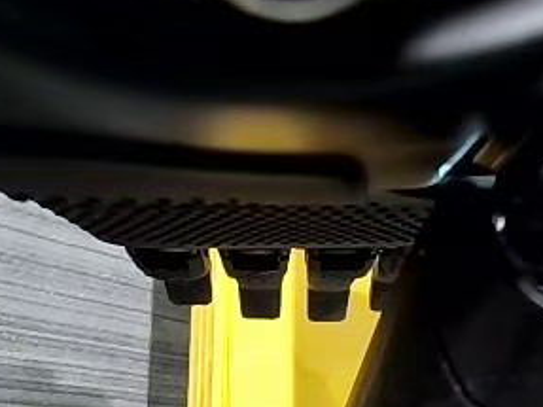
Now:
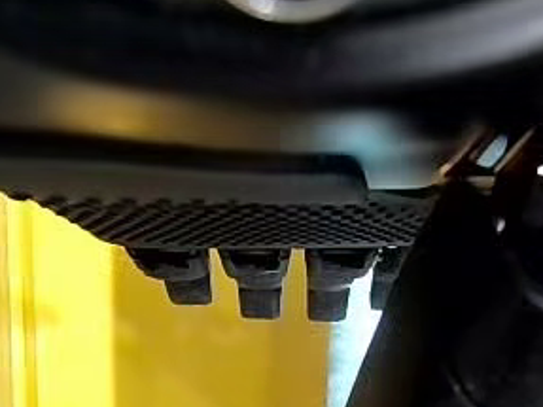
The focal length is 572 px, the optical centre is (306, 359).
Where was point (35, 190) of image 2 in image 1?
on the gripper
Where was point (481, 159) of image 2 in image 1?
on the gripper
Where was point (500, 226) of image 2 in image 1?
on the gripper
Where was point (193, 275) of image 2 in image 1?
on the gripper
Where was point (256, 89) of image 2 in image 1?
on the gripper
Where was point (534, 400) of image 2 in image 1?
on the gripper
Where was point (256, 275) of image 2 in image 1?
on the gripper
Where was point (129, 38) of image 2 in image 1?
on the gripper
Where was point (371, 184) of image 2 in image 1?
on the gripper
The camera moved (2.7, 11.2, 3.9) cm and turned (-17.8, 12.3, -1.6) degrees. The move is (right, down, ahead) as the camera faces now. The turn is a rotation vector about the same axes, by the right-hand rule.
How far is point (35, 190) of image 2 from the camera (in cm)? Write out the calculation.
In image 1: it moves with the camera, so can't triangulate
Estimated depth ≈ 6.8 cm
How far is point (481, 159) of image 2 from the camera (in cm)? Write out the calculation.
In image 1: it moves with the camera, so can't triangulate
Estimated depth ≈ 5.8 cm
